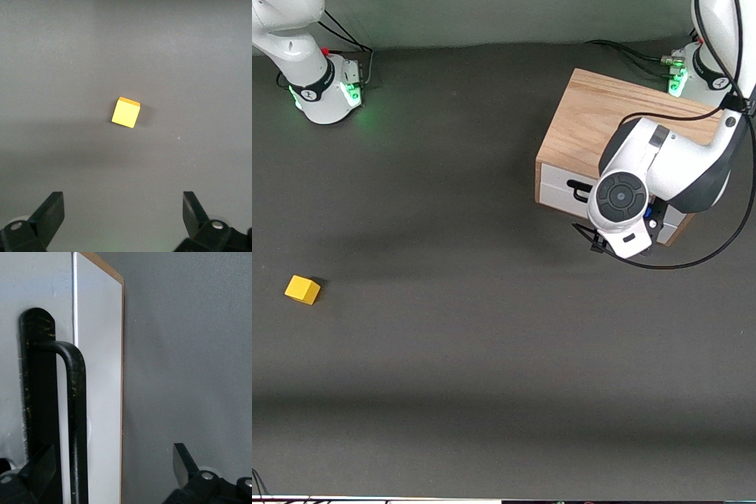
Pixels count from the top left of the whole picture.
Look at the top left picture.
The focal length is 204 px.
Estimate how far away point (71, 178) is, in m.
0.54
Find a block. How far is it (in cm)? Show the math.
Location: (126, 112)
Opposite edges: (115, 108), (137, 116)
Span in pixels = sqrt((137 - 115)^2 + (116 - 108)^2) = 23 px
Real span: about 5.2 cm
Depth = focal length * real span / span in pixels = 204 * 5.2 / 23 = 46.1 cm
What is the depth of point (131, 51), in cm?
45.2
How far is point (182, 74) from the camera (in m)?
0.46
